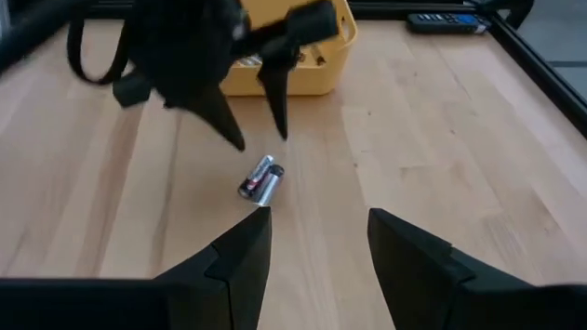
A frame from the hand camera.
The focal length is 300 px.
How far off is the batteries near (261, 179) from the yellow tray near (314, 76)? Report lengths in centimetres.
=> 14.0 cm
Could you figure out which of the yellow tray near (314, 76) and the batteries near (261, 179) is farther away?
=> The yellow tray
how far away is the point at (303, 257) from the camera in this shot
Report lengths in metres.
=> 0.259 m
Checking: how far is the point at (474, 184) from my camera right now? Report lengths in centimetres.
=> 31.5 cm
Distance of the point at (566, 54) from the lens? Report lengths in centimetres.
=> 205.6 cm
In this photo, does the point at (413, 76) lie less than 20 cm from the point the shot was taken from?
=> No
